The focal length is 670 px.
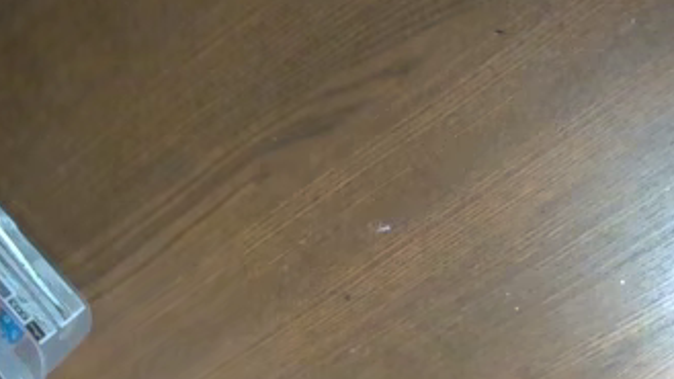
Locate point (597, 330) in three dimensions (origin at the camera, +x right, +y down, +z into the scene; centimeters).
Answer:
(14.6, 7.9, 36.0)

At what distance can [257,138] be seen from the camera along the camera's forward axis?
35.5cm

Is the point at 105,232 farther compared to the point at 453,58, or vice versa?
the point at 105,232

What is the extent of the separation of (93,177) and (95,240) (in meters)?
0.035

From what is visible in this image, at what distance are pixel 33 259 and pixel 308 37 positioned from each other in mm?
186

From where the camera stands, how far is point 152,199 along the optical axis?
1.195ft

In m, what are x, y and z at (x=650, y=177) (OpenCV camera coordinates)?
(0.166, -0.006, 0.345)

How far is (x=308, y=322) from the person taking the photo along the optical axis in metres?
0.370

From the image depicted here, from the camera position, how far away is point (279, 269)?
0.366 m

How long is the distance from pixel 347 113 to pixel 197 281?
124 mm

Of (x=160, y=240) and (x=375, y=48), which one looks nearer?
(x=375, y=48)

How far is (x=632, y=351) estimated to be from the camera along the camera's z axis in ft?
1.185

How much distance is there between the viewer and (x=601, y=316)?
35.9 centimetres

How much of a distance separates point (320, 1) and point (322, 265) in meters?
0.138

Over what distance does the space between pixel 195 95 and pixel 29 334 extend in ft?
0.466

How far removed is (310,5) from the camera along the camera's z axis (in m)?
0.343

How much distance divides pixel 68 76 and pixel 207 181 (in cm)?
8.9

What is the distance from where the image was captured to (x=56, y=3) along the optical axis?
1.151 feet

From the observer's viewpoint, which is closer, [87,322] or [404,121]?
[404,121]

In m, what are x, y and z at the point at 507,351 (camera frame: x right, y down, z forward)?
(0.096, 0.092, 0.366)

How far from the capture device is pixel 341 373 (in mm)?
375
